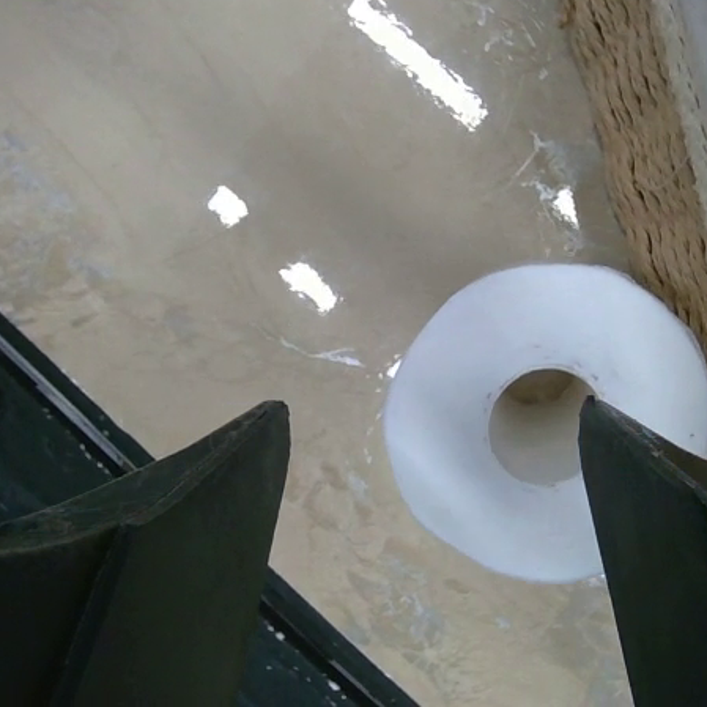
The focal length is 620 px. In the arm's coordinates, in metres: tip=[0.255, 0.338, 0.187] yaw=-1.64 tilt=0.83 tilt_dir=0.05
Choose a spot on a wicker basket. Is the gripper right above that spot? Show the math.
Wicker basket: at (688, 46)
Where the gripper would land: (458, 378)
Error right in the picture: about 0.060 m
Error up in the picture: about 0.087 m
Picture right, in the arm's axes = (cos(yaw), sin(yaw)) = (cos(-1.64), sin(-1.64)) = (-0.069, -0.998)
Picture up, in the arm's axes = (-sin(yaw), cos(yaw)) = (0.998, -0.069)
Move = error right * picture right + error up * picture up = 0.060 * (-0.069, -0.998) + 0.087 * (0.998, -0.069) = (0.083, -0.066) m
New position = tip + move = (0.255, 0.338) + (0.083, -0.066) = (0.338, 0.272) m
Length of the move = sqrt(0.083^2 + (-0.066)^2) = 0.106 m
Lined up (within 0.02 m)? 0.106 >= 0.02, so no
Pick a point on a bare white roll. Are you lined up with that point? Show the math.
Bare white roll: at (577, 320)
Where the gripper would land: (458, 378)
Error right in the picture: about 0.039 m
Error up in the picture: about 0.021 m
Picture right, in the arm's axes = (cos(yaw), sin(yaw)) = (cos(-1.64), sin(-1.64)) = (-0.069, -0.998)
Picture up, in the arm's axes = (-sin(yaw), cos(yaw)) = (0.998, -0.069)
Move = error right * picture right + error up * picture up = 0.039 * (-0.069, -0.998) + 0.021 * (0.998, -0.069) = (0.018, -0.040) m
New position = tip + move = (0.255, 0.338) + (0.018, -0.040) = (0.273, 0.298) m
Length of the move = sqrt(0.018^2 + (-0.040)^2) = 0.044 m
Lined up (within 0.02 m)? 0.044 >= 0.02, so no
